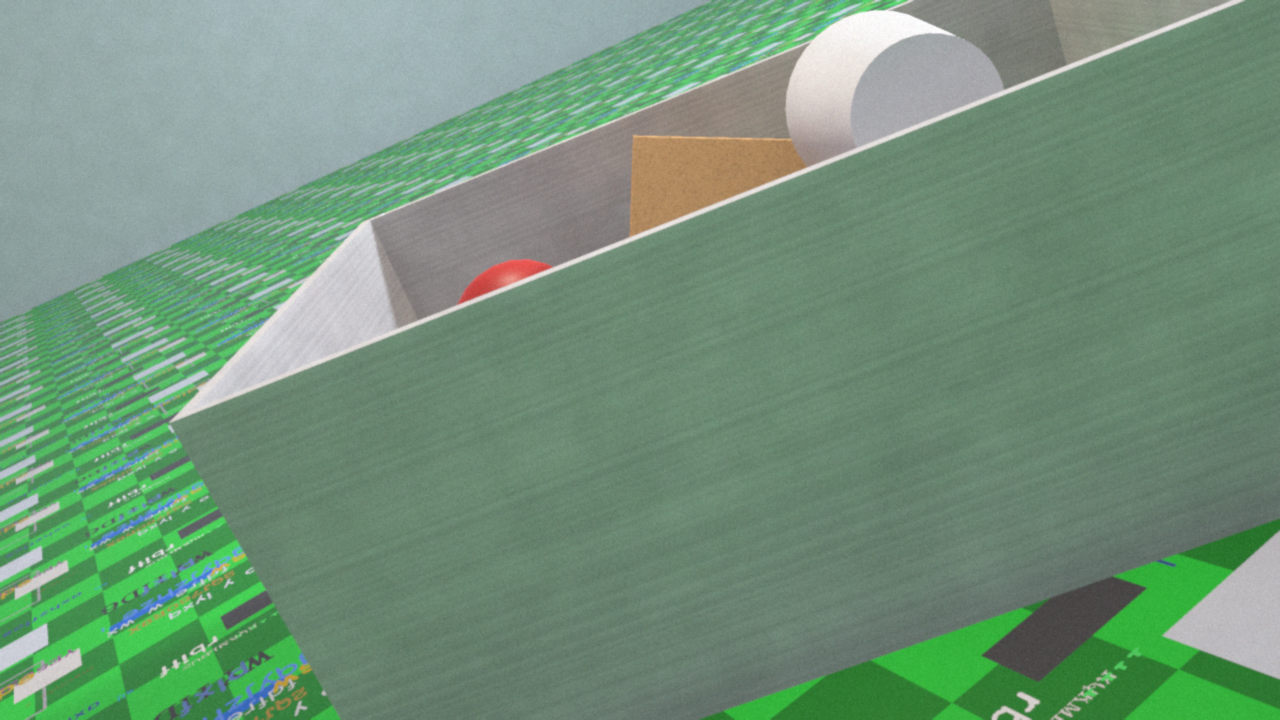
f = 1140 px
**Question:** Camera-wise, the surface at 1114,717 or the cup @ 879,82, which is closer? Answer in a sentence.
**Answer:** For the surface at 1114,717 versus the cup @ 879,82, closer to the camera is the surface at 1114,717.

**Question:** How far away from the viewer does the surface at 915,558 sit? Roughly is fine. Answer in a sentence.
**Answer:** The camera sees the surface at 915,558 at a depth of 0.39 meters.

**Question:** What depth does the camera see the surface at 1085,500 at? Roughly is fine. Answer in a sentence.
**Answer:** The surface at 1085,500 appears at a camera distance of 0.38 meters.

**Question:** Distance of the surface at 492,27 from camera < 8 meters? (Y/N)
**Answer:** Y

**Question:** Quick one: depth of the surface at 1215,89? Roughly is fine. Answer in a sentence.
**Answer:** The camera sees the surface at 1215,89 at a depth of 0.34 meters.

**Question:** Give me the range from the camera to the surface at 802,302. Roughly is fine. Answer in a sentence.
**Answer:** From the viewpoint of this photo, the surface at 802,302 is 0.35 meters away.

